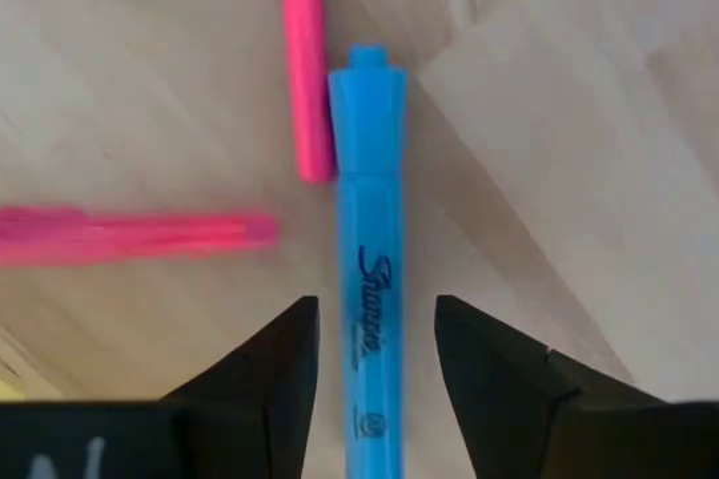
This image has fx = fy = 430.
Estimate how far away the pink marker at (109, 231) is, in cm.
11.5
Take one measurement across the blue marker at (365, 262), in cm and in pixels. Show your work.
True size ~ 1.5 cm
Endpoints: (341, 262), (402, 262)
Size in the image = 402 - 341 = 61 px
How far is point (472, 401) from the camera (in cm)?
8.4
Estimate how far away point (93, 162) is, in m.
0.12
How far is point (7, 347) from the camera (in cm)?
13.2
